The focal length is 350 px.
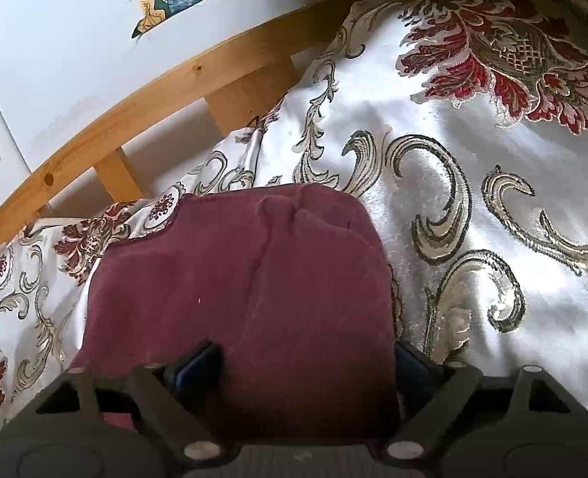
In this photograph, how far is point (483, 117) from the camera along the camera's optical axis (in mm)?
153

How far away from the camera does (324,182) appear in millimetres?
224

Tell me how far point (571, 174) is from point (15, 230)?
0.690 meters

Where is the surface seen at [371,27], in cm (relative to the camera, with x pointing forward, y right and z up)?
(25.1, 6.5, 18.4)

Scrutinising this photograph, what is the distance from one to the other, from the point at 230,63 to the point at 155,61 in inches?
5.49

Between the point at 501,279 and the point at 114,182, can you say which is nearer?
the point at 501,279

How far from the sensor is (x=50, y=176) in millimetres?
421

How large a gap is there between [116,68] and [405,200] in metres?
0.480

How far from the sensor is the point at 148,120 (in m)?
0.404

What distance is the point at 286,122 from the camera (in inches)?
11.64

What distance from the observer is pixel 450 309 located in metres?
0.123

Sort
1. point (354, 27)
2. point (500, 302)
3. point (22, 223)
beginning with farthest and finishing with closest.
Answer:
point (22, 223)
point (354, 27)
point (500, 302)

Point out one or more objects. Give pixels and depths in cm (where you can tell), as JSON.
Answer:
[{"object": "bedspread", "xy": [510, 176], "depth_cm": 13.2}, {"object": "folded garment", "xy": [245, 279]}]

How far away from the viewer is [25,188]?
0.424 m

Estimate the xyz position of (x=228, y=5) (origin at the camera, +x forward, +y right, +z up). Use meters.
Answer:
(0.401, -0.094, 0.333)

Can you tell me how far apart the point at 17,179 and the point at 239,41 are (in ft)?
1.541

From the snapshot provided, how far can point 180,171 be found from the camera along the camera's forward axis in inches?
18.46

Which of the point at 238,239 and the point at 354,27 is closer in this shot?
the point at 238,239
